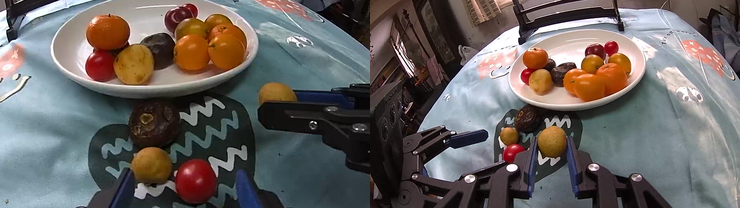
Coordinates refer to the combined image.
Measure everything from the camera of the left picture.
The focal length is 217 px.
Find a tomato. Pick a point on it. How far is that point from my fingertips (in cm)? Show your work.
Where the fingertips would meet: at (184, 171), depth ≈ 13.1 cm
Tomato: at (195, 180), depth ≈ 13.5 cm
Ahead = object depth - fingertip depth = 13.5 - 13.1 = 0.4 cm
Right of the fingertips ≈ 0.7 cm
Down from the fingertips ≈ 0.7 cm
Straight-line distance = √(ahead² + right² + down²) = √(0.4² + 0.7² + 0.7²) = 1.1 cm
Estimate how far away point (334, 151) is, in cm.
17.3
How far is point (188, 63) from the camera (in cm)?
21.3
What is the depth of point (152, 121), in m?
0.17
